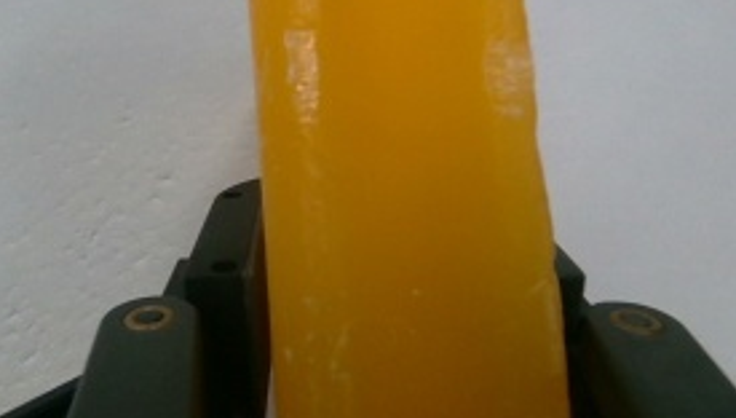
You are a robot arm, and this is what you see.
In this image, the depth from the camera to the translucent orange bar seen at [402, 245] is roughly 7.2 cm.
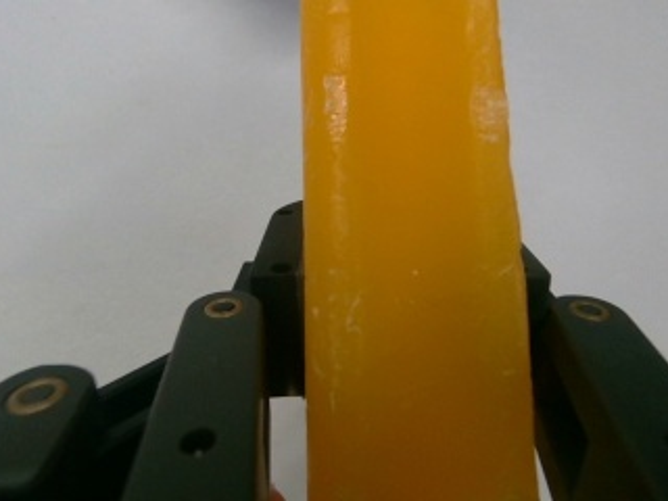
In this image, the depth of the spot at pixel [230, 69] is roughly 22.3 cm.
